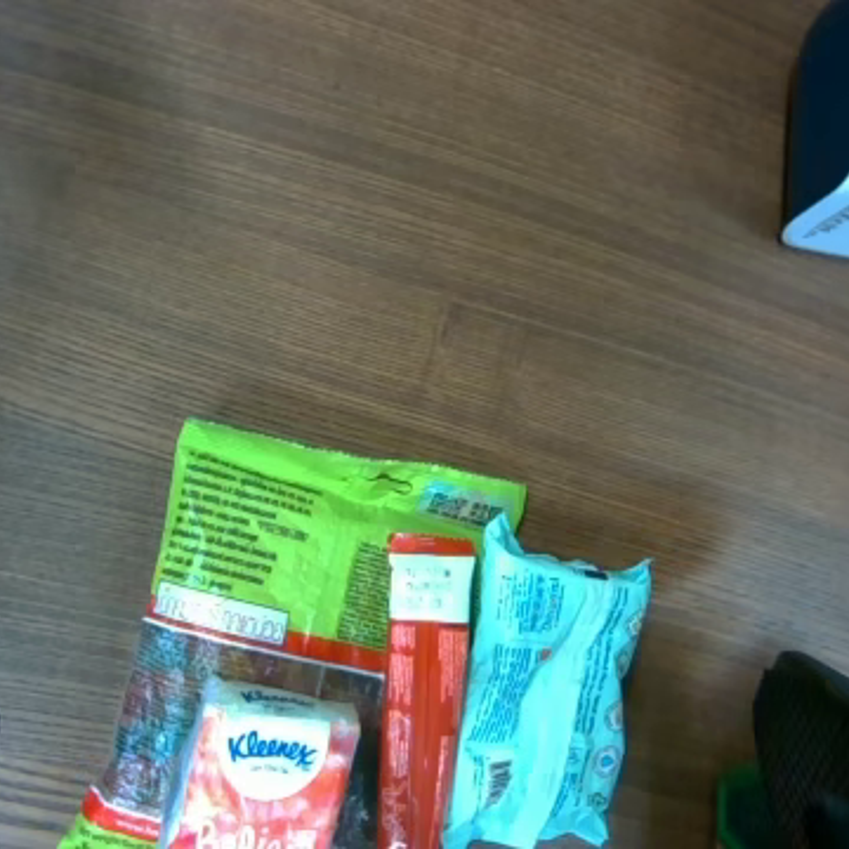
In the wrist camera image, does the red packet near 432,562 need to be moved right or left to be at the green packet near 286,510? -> left
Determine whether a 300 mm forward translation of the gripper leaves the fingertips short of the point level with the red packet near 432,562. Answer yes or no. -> no
